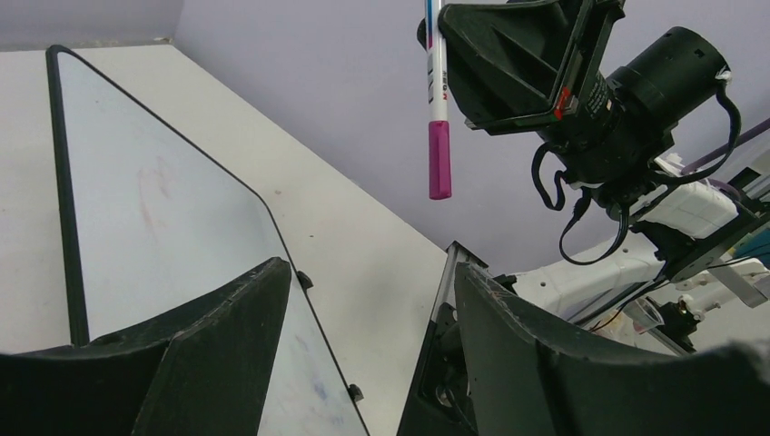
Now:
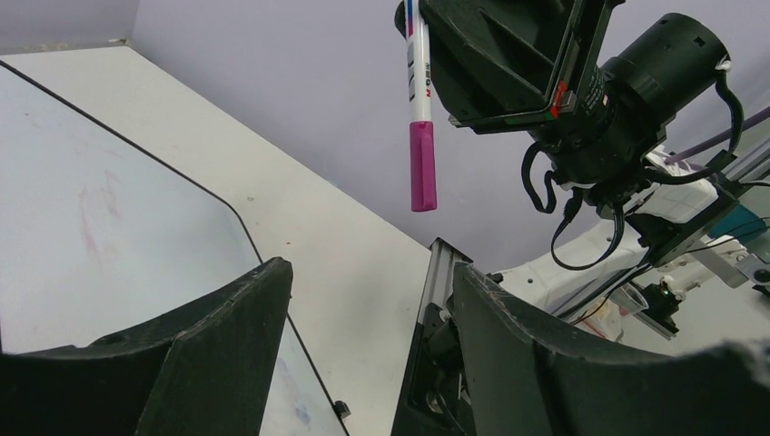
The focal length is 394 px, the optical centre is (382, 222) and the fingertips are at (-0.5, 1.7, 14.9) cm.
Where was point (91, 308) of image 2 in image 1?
[148, 272]
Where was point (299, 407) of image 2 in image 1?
[317, 383]
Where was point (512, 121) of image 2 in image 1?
[521, 122]
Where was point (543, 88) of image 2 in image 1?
[547, 93]
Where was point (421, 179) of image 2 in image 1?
[438, 169]
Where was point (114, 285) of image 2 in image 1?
[166, 255]
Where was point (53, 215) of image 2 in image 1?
[118, 190]
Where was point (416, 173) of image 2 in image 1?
[433, 165]
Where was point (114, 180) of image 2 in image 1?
[164, 165]
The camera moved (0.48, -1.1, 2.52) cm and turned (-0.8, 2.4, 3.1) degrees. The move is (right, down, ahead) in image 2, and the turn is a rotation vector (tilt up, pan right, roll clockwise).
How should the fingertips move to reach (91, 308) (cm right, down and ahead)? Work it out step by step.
Same point in image 1: (148, 272)
Lens distortion: small
Without the rotation = (148, 272) rotated by (0.8, -2.4, -3.1) degrees = (129, 281)
Disparity in x = 129 - 91 = 38 px
Pixels from centre = 129 - 382 = -253 px
Depth = (focal length * move right - pixels from centre * move ahead) / disparity = (394 * 0.48 - (-253) * 2.52) / 38 = (189.12 - (-637.56)) / 38 = 826.68 / 38 = 21.8 cm
Right of the camera ≈ -16.4 cm
Down from the camera ≈ 4.8 cm
From the fingertips = (right, down, depth) - fingertips = (-16.4, 4.8, 21.8) - (-0.5, 1.7, 14.9) = (-15.9, 3.1, 6.9) cm
Is that point where the fingertips would close? no
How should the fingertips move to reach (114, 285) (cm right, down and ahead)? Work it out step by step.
Same point in image 1: (166, 255)
Lens distortion: small
Without the rotation = (166, 255) rotated by (0.8, -2.4, -3.1) degrees = (146, 263)
Disparity in x = 146 - 114 = 32 px
Pixels from centre = 146 - 382 = -236 px
Depth = (focal length * move right - pixels from centre * move ahead) / disparity = (394 * 0.48 - (-236) * 2.52) / 32 = (189.12 - (-594.72)) / 32 = 783.84 / 32 = 24.5 cm
Right of the camera ≈ -16.9 cm
Down from the camera ≈ 4.0 cm
From the fingertips = (right, down, depth) - fingertips = (-16.9, 4.0, 24.5) - (-0.5, 1.7, 14.9) = (-16.4, 2.3, 9.6) cm
Is that point where the fingertips would close? no
